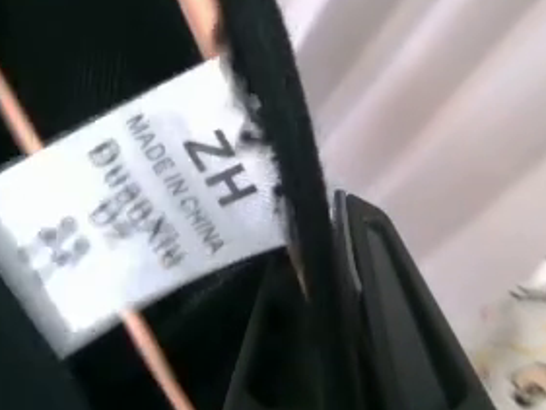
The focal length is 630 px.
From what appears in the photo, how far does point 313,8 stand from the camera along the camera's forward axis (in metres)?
1.171

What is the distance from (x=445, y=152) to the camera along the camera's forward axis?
3.465 feet

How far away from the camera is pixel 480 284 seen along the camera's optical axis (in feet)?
3.510

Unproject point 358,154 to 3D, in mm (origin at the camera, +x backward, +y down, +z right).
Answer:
(-1230, -98, 166)

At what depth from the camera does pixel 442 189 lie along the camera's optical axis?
1083mm

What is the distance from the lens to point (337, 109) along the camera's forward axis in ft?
4.053

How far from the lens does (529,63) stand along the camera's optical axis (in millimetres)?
907

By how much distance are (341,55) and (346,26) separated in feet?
0.183

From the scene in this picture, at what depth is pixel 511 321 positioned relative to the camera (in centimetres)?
40.2

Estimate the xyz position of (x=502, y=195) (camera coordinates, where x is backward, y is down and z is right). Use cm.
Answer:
(-99.8, -1.5, 36.6)

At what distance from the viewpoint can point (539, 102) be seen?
0.912 metres

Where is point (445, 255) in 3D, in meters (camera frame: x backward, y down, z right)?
(-1.113, 0.091, 0.308)

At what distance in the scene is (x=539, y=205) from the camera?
95.2cm
